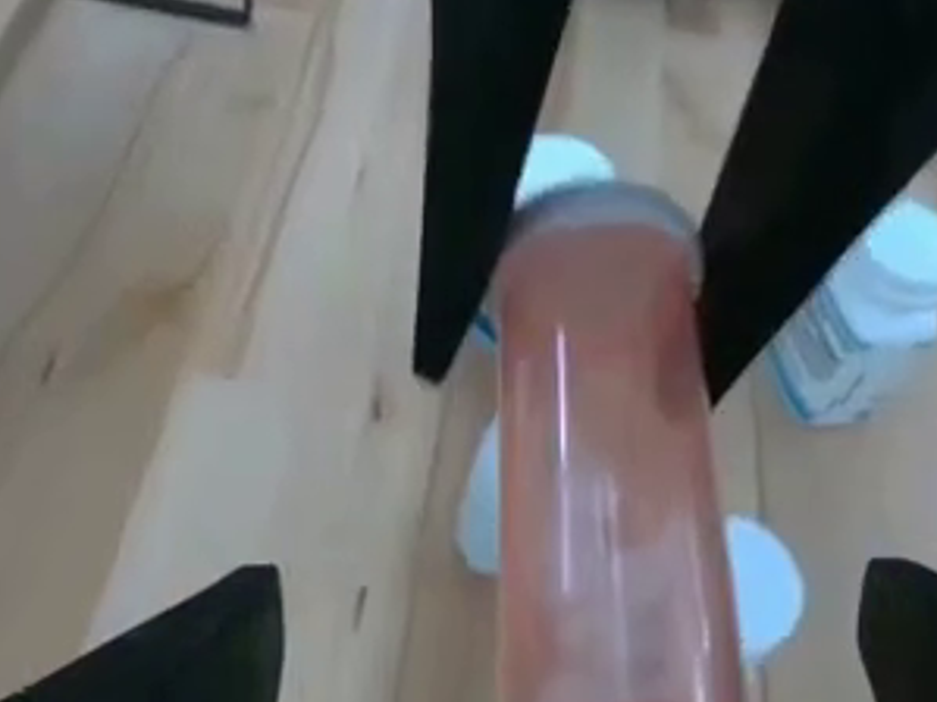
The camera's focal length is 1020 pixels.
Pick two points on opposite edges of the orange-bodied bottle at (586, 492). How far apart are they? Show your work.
Actual size ~ 2.2 cm
Edge pixels: (501, 499), (714, 483)
Apparent size = sqrt((714 - 501)**2 + (499 - 483)**2) = 214 px
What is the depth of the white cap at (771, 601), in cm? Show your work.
Actual size ~ 3.4 cm
Edge pixels: (760, 524), (778, 648)
Apparent size = sqrt((778 - 760)**2 + (648 - 524)**2) = 125 px
Depth = focal length * actual size / apparent size = 1020 * 3.4 / 125 = 27.7 cm
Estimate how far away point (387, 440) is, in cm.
37.3
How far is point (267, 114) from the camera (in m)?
0.452
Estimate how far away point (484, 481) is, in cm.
31.3
